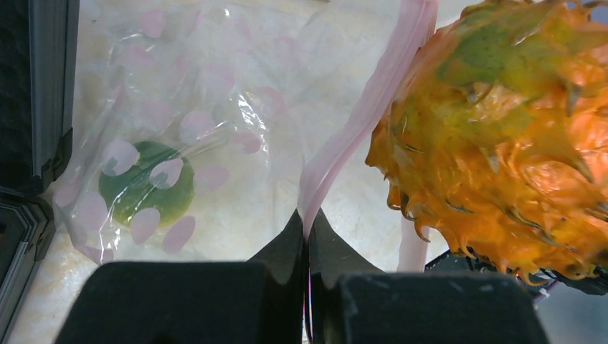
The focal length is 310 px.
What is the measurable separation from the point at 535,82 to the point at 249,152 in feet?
0.926

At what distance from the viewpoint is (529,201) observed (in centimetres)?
9.0

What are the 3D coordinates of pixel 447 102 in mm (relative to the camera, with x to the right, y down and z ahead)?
(43, -21, 95)

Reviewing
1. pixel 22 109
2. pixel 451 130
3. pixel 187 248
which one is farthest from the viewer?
pixel 187 248

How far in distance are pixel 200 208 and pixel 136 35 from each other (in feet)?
0.591

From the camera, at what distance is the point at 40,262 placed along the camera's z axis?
0.268 meters

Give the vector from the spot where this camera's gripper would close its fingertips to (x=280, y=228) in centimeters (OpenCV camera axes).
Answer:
(-3.2, 4.4, 20.0)

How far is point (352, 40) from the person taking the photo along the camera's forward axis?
37.1cm

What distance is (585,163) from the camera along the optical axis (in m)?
0.082

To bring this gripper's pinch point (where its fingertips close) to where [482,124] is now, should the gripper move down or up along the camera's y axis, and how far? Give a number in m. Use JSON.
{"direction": "up", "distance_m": 0.033}

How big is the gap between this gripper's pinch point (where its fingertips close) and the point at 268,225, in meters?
0.204

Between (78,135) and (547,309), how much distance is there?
678 mm

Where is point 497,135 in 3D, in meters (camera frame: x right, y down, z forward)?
(0.053, -0.010, 0.087)

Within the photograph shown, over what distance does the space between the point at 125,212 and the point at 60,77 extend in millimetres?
143

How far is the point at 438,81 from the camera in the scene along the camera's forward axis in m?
0.100

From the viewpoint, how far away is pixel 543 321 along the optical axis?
487 millimetres

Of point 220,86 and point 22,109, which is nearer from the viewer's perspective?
point 22,109

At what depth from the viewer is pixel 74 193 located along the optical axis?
0.931 ft

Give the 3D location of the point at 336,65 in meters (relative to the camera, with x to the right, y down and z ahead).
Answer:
(0.033, -0.126, 0.366)

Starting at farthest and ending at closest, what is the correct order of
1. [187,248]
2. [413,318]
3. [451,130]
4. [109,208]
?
1. [187,248]
2. [109,208]
3. [451,130]
4. [413,318]

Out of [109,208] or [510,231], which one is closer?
[510,231]

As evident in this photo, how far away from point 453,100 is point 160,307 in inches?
3.66

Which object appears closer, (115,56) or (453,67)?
(453,67)

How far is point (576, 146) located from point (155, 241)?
33.1cm

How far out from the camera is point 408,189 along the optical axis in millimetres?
121

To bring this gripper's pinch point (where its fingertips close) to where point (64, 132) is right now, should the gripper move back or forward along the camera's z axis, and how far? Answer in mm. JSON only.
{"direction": "forward", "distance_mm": 76}

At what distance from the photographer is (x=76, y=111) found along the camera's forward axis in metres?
0.283
